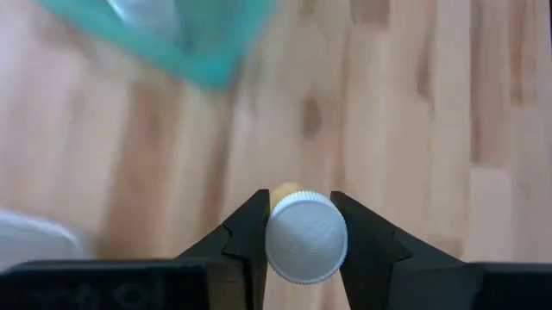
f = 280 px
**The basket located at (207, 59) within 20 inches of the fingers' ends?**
Yep

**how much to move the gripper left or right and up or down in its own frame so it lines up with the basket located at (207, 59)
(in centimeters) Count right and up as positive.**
[-7.8, 5.2]

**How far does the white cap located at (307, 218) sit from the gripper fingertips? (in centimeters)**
2.7

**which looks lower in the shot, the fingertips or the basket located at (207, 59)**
The fingertips

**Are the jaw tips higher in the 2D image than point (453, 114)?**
Nope

